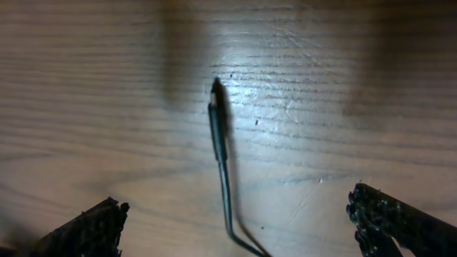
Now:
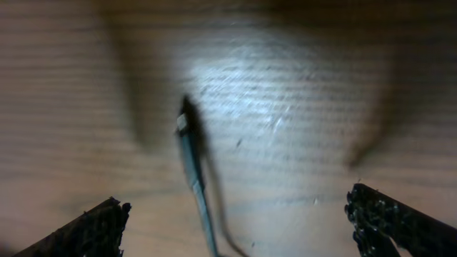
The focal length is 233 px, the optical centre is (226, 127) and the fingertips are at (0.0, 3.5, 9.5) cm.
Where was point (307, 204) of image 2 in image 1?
[313, 183]
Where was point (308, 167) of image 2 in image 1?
[315, 146]
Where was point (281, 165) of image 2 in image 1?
[291, 145]
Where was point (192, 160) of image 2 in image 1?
[217, 135]
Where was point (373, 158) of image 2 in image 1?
[369, 136]
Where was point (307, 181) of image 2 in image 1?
[313, 161]
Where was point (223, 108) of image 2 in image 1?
[245, 90]
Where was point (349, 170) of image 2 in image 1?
[349, 150]
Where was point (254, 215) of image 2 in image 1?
[265, 195]
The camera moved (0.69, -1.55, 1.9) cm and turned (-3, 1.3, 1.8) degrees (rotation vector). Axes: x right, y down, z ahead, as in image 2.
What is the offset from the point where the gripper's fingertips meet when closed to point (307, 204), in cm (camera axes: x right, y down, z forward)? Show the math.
In image 1: (313, 183)
Lens distortion: small
Without the rotation = (313, 183) rotated by (3, -1.3, -1.8) degrees = (308, 167)
Disparity in y = 167 − 204 = -37 px
Pixels from centre = 167 − 127 = 40 px
Depth = (focal length × move down − pixels from centre × move ahead) ÷ disparity = (233 × (-1.55) − 40 × 1.9) ÷ (-37) = (-361.15 − 76) ÷ (-37) = -437.15 ÷ (-37) = 11.8 cm
Right of the camera = (x − centre x) × depth ÷ focal length = (307 − 226) × 11.8 ÷ 233 = 4.1 cm
Down from the camera = (y − centre y) × depth ÷ focal length = (204 − 127) × 11.8 ÷ 233 = 3.9 cm
From the fingertips = (right, down, depth) − fingertips = (4.1, 3.9, 11.8) − (0.0, 3.5, 9.5) = (4.1, 0.4, 2.3) cm
Between the fingers? no
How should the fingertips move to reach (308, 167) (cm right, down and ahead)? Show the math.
In image 1: (315, 146)
Lens distortion: small
Without the rotation = (315, 146) rotated by (3, -1.3, -1.8) degrees = (309, 131)
Disparity in y = 131 − 167 = -36 px
Pixels from centre = 131 − 127 = 4 px
Depth = (focal length × move down − pixels from centre × move ahead) ÷ disparity = (233 × (-1.55) − 4 × 1.9) ÷ (-36) = (-361.15 − 7.6) ÷ (-36) = -368.75 ÷ (-36) = 10.2 cm
Right of the camera = (x − centre x) × depth ÷ focal length = (308 − 226) × 10.2 ÷ 233 = 3.6 cm
Down from the camera = (y − centre y) × depth ÷ focal length = (167 − 127) × 10.2 ÷ 233 = 1.8 cm
From the fingertips = (right, down, depth) − fingertips = (3.6, 1.8, 10.2) − (0.0, 3.5, 9.5) = (3.6, -1.7, 0.7) cm
Between the fingers? maybe
